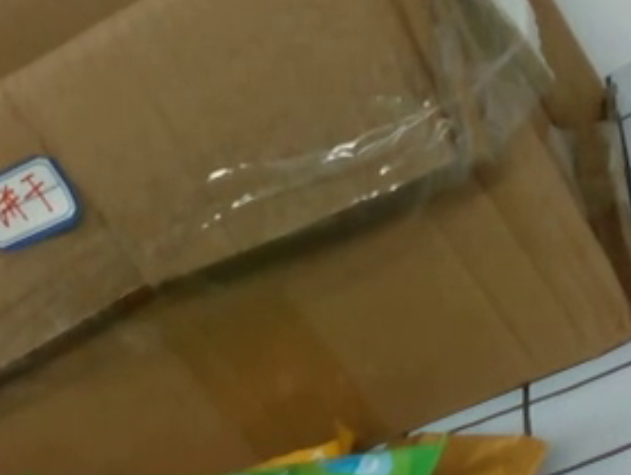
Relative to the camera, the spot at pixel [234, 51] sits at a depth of 40 cm.
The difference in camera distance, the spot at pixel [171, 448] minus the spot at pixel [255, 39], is 11 cm.
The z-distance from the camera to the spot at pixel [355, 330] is 47 cm.
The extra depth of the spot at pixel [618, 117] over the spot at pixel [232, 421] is 9 cm.
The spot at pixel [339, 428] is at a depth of 49 cm.
